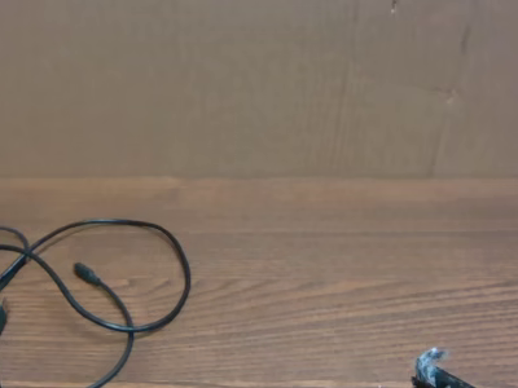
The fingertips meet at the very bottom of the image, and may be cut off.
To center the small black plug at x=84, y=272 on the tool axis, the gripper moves 0.120m left and 0.137m down.
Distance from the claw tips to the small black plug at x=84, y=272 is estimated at 0.328m.
